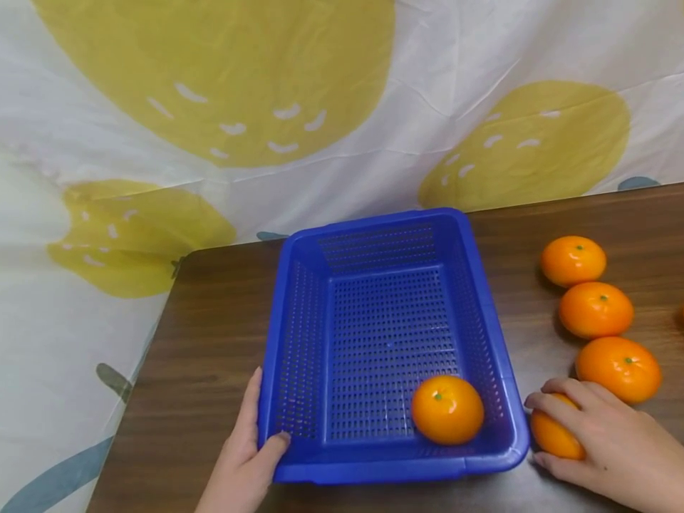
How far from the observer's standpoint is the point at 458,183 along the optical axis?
561 mm

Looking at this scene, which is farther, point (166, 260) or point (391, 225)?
point (166, 260)

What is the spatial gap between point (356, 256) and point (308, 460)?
30.5 cm

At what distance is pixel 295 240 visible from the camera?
0.54 meters

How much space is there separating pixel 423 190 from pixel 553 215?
0.737 feet

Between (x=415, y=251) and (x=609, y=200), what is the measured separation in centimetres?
33.6

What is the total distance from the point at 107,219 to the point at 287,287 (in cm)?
29.4

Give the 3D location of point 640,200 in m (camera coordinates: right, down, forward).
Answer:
(0.472, -0.098, 0.548)

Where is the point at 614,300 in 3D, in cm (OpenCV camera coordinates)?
(31.4, 5.5, 40.1)

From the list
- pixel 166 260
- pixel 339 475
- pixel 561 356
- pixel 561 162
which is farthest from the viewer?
pixel 166 260

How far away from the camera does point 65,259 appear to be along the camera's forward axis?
527mm

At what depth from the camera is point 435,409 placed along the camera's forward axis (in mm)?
373

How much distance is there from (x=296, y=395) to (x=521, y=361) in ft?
0.94

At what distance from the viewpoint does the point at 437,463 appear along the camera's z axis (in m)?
0.32

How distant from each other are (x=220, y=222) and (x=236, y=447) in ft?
1.30

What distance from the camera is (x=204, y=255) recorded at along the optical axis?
2.433 feet

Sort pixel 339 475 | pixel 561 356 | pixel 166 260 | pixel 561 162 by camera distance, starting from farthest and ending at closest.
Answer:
pixel 166 260, pixel 561 162, pixel 561 356, pixel 339 475

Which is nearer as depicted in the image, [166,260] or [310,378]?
[310,378]

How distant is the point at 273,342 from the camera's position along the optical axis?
0.45 meters

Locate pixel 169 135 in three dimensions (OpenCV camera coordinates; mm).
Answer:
(-205, -161, 454)

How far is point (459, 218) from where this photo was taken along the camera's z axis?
484 millimetres

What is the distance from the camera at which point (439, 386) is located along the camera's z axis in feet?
1.26
